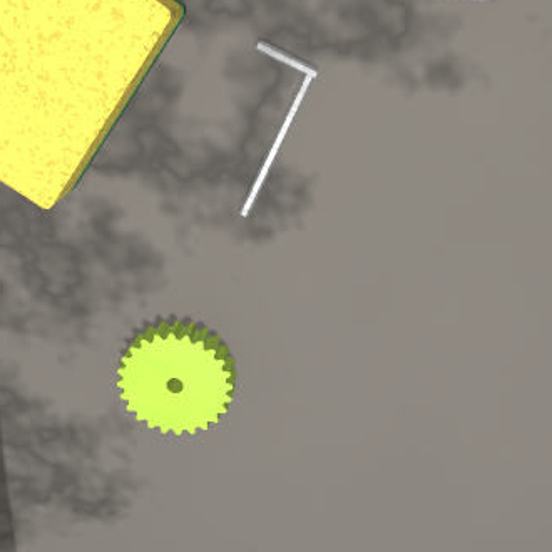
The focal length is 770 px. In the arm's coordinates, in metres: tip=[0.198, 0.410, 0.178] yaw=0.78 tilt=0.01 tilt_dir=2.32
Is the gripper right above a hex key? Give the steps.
Hex key: at (286, 121)
Spot straight below the gripper: (356, 133)
Gap right in the picture: about -0.027 m
Gap up in the picture: about 0.006 m
Picture right, in the arm's axes = (cos(yaw), sin(yaw)) = (cos(0.78), sin(0.78)) = (0.711, 0.703)
Picture up, in the arm's axes = (-sin(yaw), cos(yaw)) = (-0.703, 0.711)
Move = gap right * picture right + gap up * picture up = -0.027 * (0.711, 0.703) + 0.006 * (-0.703, 0.711) = (-0.023, -0.015) m
New position = tip + move = (0.198, 0.410) + (-0.023, -0.015) = (0.175, 0.395) m
Distance to move = sqrt((-0.023)^2 + (-0.015)^2) = 0.027 m
Lined up (within 0.02 m)? 0.027 >= 0.02, so no
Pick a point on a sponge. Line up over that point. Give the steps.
Sponge: at (46, 57)
Spot straight below the gripper: (356, 133)
Gap right in the picture: about -0.106 m
Gap up in the picture: about 0.033 m
Picture right, in the arm's axes = (cos(yaw), sin(yaw)) = (cos(0.78), sin(0.78)) = (0.711, 0.703)
Picture up, in the arm's axes = (-sin(yaw), cos(yaw)) = (-0.703, 0.711)
Move = gap right * picture right + gap up * picture up = -0.106 * (0.711, 0.703) + 0.033 * (-0.703, 0.711) = (-0.099, -0.051) m
New position = tip + move = (0.198, 0.410) + (-0.099, -0.051) = (0.099, 0.359) m
Distance to move = sqrt((-0.099)^2 + (-0.051)^2) = 0.111 m
Lined up before moving (within 0.02 m)? 0.111 >= 0.02, so no
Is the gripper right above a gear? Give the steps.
Gear: at (178, 377)
Spot straight below the gripper: (356, 133)
Gap right in the picture: about -0.075 m
Gap up in the picture: about -0.102 m
Picture right, in the arm's axes = (cos(yaw), sin(yaw)) = (cos(0.78), sin(0.78)) = (0.711, 0.703)
Picture up, in the arm's axes = (-sin(yaw), cos(yaw)) = (-0.703, 0.711)
Move = gap right * picture right + gap up * picture up = -0.075 * (0.711, 0.703) + (-0.102) * (-0.703, 0.711) = (0.018, -0.125) m
New position = tip + move = (0.198, 0.410) + (0.018, -0.125) = (0.216, 0.285) m
Distance to move = sqrt(0.018^2 + (-0.125)^2) = 0.126 m
Lined up (within 0.02 m)? 0.126 >= 0.02, so no
